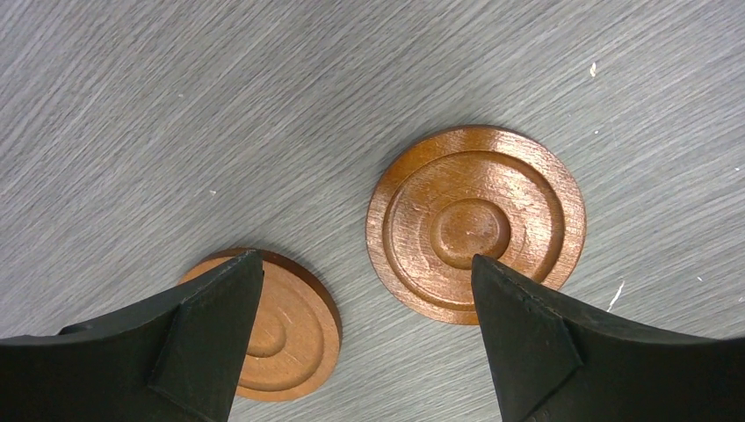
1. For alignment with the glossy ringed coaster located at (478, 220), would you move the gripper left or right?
right
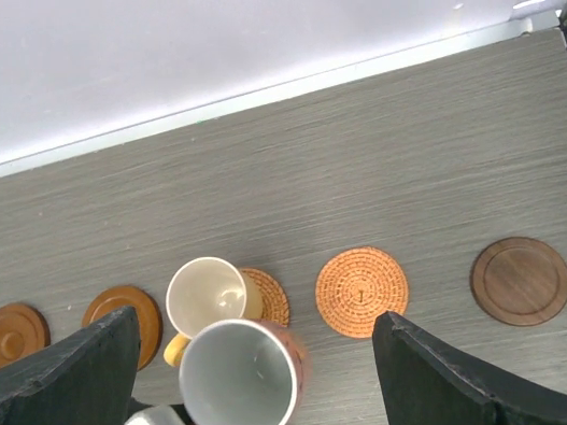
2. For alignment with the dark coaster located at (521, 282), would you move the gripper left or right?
right
